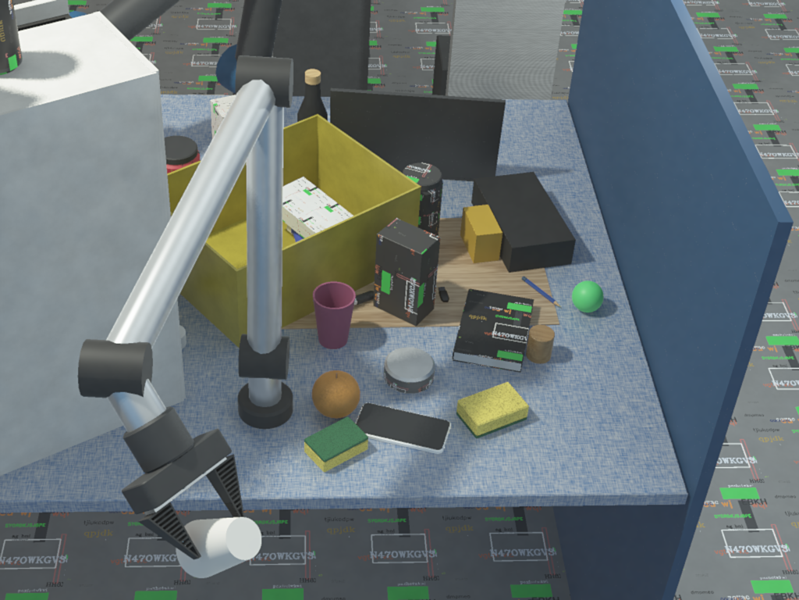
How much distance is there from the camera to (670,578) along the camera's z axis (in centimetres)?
205.3

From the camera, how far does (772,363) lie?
3429mm

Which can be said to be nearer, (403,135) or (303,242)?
(303,242)

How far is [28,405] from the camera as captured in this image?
1838 mm

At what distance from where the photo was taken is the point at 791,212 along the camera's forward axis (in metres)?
3.98

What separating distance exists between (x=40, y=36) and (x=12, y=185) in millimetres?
229

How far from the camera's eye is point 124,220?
1.75 meters

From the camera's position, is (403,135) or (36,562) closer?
(403,135)

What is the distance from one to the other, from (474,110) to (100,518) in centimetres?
130.9

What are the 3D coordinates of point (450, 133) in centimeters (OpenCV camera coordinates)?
(10.1, -32.8, 245.1)

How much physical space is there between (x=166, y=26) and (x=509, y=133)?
2.39 meters

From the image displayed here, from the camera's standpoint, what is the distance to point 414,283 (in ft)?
7.01

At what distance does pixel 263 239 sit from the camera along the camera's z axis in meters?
1.81

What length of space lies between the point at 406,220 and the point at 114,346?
2.954 ft

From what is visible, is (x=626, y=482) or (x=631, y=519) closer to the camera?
(x=626, y=482)

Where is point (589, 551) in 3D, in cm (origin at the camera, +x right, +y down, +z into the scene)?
(39.9, 52.7, 261.4)

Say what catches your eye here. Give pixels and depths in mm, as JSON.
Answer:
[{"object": "ball", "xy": [587, 296], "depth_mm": 2212}, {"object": "block", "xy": [481, 233], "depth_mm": 2300}]

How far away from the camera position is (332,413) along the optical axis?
198.1 cm
